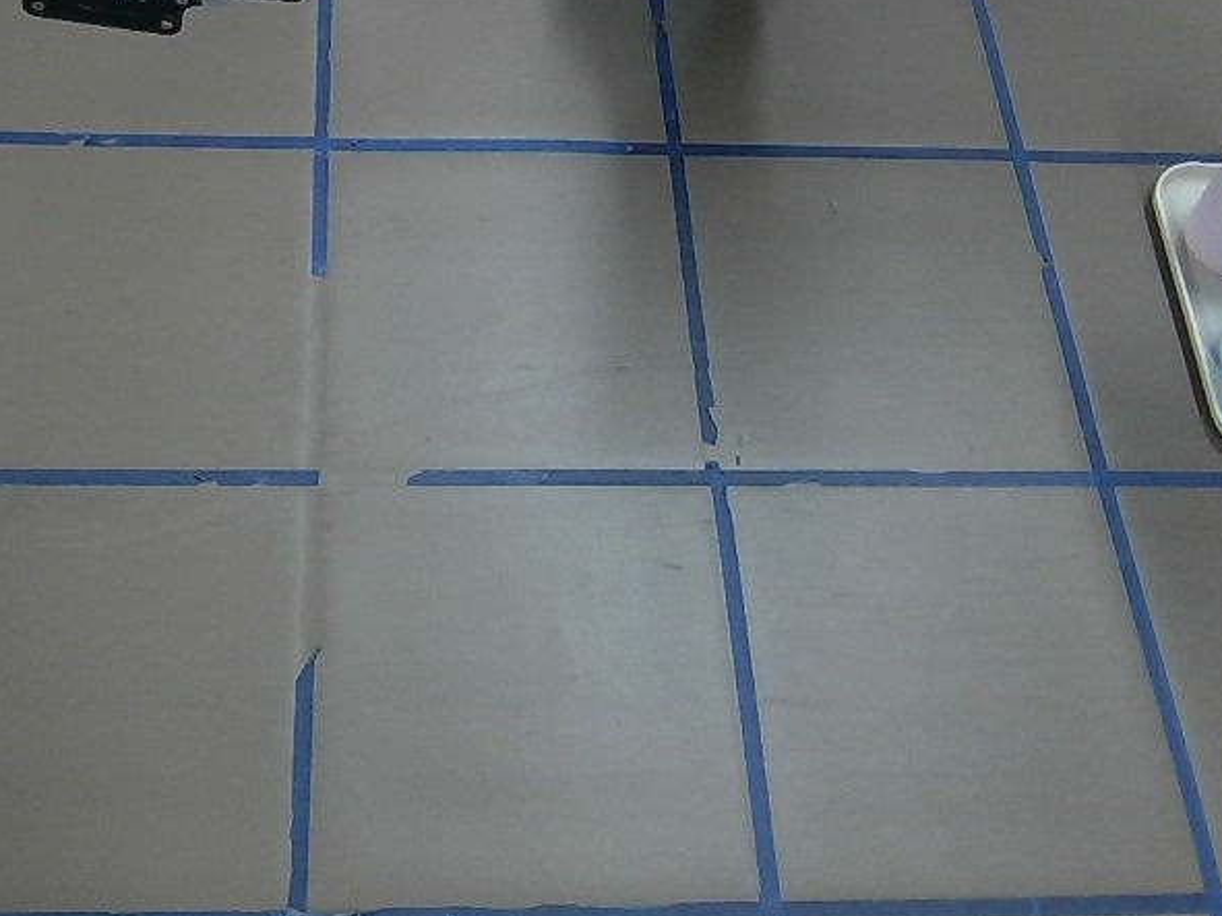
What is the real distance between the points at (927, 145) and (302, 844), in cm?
60.9
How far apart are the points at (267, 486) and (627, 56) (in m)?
0.405
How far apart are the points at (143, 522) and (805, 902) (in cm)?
41.3
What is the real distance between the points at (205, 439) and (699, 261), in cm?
33.6
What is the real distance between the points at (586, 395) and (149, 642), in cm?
29.4
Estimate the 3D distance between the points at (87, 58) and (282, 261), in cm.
21.2
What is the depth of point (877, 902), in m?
0.748
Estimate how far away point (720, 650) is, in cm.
81.2
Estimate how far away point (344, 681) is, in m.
0.794
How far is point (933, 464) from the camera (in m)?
0.872
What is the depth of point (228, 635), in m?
0.803
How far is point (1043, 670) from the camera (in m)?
0.815
